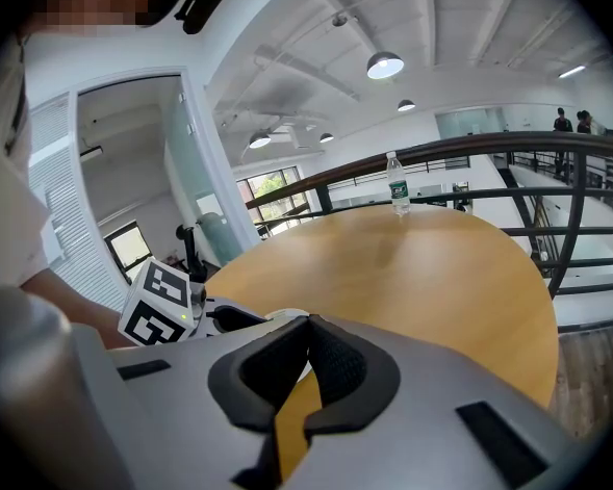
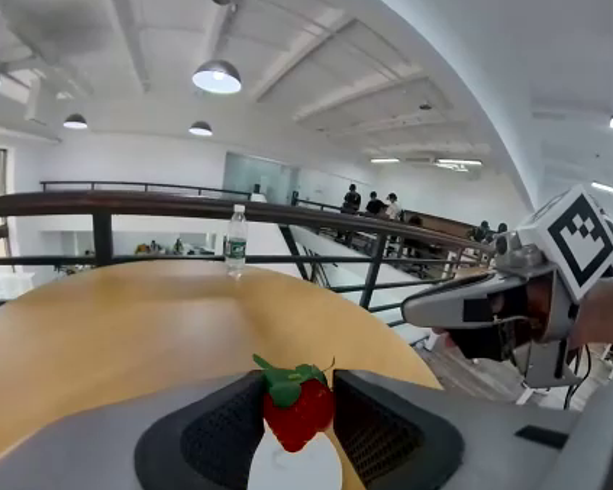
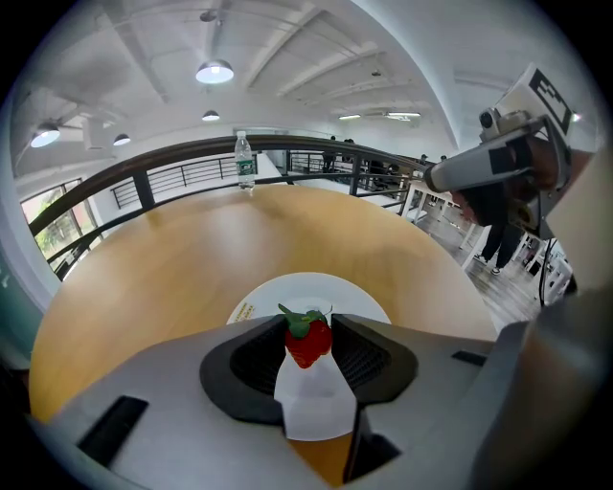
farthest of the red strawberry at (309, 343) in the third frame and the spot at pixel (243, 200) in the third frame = The spot at pixel (243, 200) in the third frame
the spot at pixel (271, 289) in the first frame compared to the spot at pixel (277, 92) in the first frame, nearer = The spot at pixel (271, 289) in the first frame
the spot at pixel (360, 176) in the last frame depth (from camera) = 1.10 m
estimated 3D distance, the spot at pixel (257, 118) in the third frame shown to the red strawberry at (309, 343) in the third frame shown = 6.92 m
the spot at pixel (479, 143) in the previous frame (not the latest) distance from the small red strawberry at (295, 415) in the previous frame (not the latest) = 6.45 m
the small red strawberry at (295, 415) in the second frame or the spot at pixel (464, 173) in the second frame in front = The small red strawberry at (295, 415) in the second frame
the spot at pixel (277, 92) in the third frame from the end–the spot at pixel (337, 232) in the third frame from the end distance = 4.61 m
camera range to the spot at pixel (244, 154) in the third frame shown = 0.46 m
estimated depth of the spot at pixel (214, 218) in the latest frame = 0.32 m
